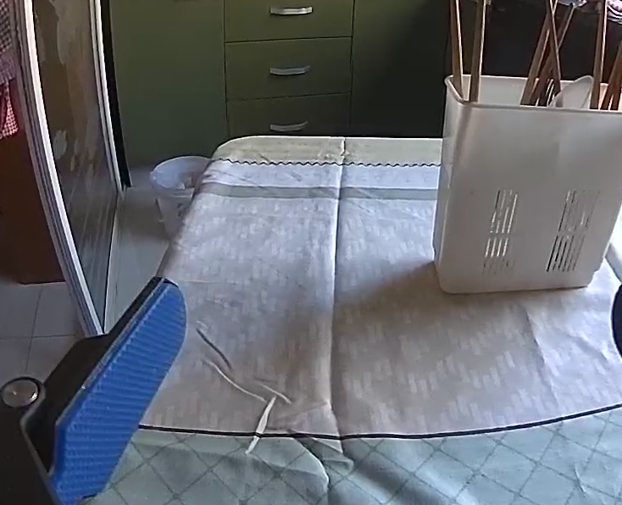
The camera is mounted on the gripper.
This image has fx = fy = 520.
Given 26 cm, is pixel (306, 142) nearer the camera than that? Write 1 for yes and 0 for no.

0

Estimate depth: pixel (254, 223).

48 cm

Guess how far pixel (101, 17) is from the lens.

156 cm

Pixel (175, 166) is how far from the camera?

169 cm

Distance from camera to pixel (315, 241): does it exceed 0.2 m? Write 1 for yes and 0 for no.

1

